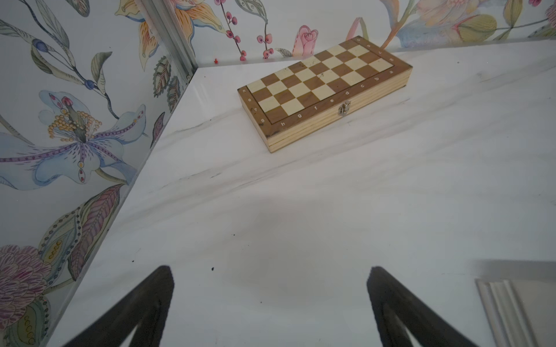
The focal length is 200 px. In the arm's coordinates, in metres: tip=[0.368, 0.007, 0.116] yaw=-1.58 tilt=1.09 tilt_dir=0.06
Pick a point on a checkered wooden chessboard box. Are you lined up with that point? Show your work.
Checkered wooden chessboard box: at (296, 100)
Going straight down, the gripper lands at: (291, 297)
Offset right in the picture ≈ 0.020 m
Offset up in the picture ≈ 0.223 m
Picture right, in the arm's axes = (cos(yaw), sin(yaw)) = (cos(-1.58), sin(-1.58)) = (-0.009, -1.000)
Picture up, in the arm's axes = (-sin(yaw), cos(yaw)) = (1.000, -0.009)
Move = offset right * picture right + offset up * picture up = 0.020 * (-0.009, -1.000) + 0.223 * (1.000, -0.009) = (0.223, -0.022) m
New position = tip + move = (0.368, 0.007) + (0.223, -0.022) = (0.591, -0.015) m
Distance to move = sqrt(0.223^2 + (-0.022)^2) = 0.224 m
Lined up (within 0.02 m)? 0.224 >= 0.02, so no
